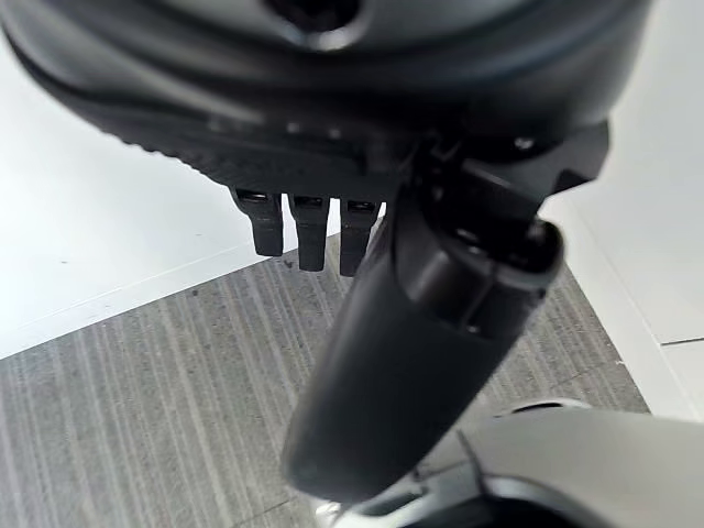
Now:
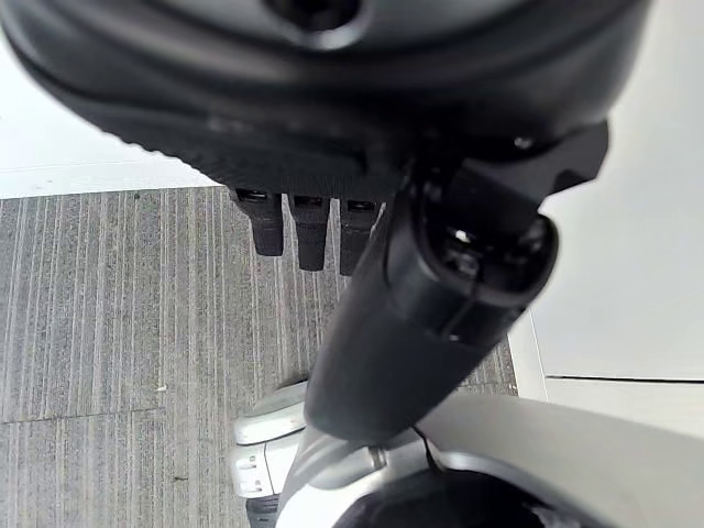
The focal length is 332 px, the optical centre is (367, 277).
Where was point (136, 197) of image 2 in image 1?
[195, 294]
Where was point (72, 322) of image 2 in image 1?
[172, 441]
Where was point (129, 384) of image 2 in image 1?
[252, 485]
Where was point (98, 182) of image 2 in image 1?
[158, 292]
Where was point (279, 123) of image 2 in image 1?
on the gripper
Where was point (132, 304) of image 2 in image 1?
[228, 402]
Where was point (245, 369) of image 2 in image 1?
hidden
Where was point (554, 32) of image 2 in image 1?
on the gripper
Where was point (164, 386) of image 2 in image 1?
hidden
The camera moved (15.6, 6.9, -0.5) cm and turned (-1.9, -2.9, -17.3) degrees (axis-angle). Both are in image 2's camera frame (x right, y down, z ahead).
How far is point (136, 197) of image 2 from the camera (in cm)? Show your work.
Same point in image 1: (195, 294)
Lens distortion: small
With the camera's turn undone = (195, 294) rotated by (1.9, 2.9, 17.3) degrees = (220, 235)
Disparity in x = 220 - 136 = 84 px
Pixels from centre = 220 - 367 = -147 px
Depth = (focal length * move right - pixels from centre * move ahead) / disparity = (332 * 15.6 - (-147) * (-0.5)) / 84 = (5179.2 - 73.5) / 84 = 5105.7 / 84 = 60.8 cm
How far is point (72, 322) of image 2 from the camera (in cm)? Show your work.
Same point in image 1: (172, 441)
Lens distortion: small
With the camera's turn undone = (172, 441) rotated by (1.9, 2.9, 17.3) degrees = (160, 363)
Disparity in x = 160 - 72 = 88 px
Pixels from centre = 160 - 367 = -207 px
Depth = (focal length * move right - pixels from centre * move ahead) / disparity = (332 * 15.6 - (-207) * (-0.5)) / 88 = (5179.2 - 103.5) / 88 = 5075.7 / 88 = 57.7 cm
